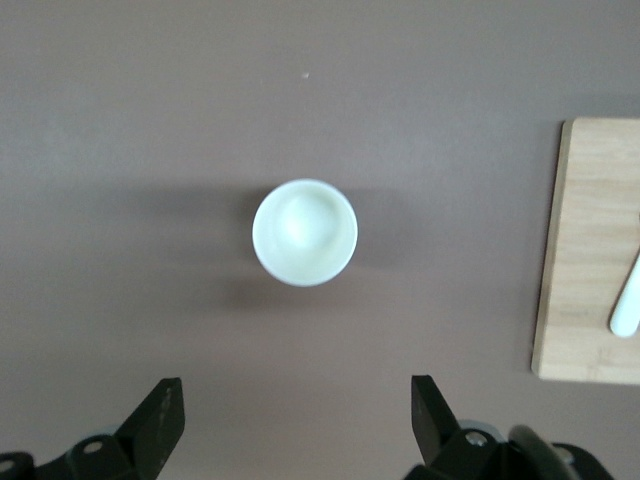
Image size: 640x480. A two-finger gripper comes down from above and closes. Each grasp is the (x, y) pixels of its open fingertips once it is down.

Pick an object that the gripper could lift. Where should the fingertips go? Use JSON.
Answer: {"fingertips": [[252, 246], [365, 235]]}

